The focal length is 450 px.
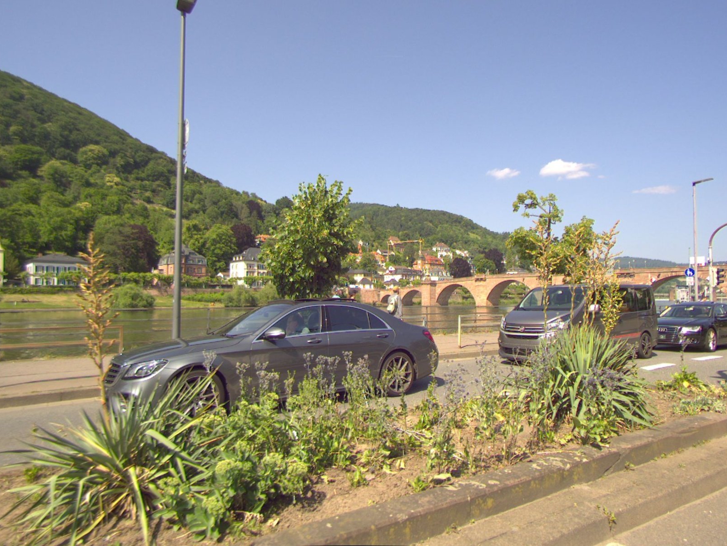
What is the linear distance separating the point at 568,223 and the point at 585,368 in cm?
1745

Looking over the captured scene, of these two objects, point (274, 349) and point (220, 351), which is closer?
point (220, 351)

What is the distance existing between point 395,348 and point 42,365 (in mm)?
7239

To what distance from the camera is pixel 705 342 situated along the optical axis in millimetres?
13636

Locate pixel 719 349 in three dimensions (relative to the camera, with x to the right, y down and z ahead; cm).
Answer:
(1047, 215, 1328)

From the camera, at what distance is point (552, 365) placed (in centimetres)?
440

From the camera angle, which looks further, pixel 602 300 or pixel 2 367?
pixel 2 367

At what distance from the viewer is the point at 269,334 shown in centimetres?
599

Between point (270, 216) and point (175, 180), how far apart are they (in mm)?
4415

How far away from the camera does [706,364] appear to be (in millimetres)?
10037

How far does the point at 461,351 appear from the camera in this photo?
12.5 metres

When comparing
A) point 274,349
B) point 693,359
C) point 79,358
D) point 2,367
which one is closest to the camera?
point 274,349

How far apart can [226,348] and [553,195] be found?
17329 millimetres

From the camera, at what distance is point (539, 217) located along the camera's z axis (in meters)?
20.0

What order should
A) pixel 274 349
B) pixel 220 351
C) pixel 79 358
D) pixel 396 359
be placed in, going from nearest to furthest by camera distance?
pixel 220 351 → pixel 274 349 → pixel 396 359 → pixel 79 358

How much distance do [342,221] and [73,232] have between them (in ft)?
35.5

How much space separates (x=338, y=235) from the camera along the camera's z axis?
13049mm

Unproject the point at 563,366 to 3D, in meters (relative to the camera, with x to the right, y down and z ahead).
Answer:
(1.92, 0.86, 4.32)

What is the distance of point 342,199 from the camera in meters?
12.9

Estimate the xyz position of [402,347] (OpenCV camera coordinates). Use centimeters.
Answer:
(65, 120, 750)

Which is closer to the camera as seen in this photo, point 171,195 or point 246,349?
point 246,349

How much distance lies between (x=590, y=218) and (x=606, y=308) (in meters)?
17.5

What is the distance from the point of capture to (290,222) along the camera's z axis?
13384mm
